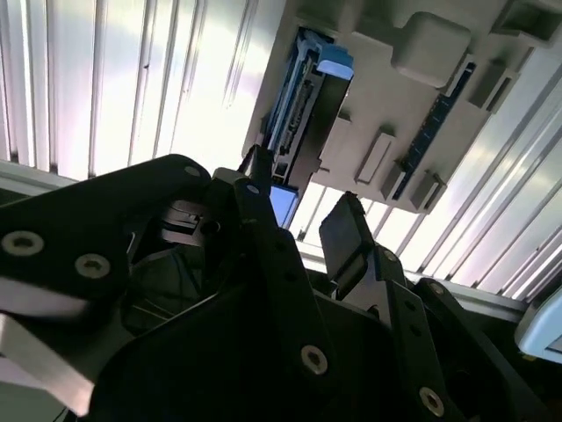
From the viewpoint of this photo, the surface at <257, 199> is 11 cm away.
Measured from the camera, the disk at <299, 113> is 18 cm away.
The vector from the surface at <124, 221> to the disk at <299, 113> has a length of 12 cm.
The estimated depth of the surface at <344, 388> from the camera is 7 cm.
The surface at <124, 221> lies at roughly 8 cm from the camera.
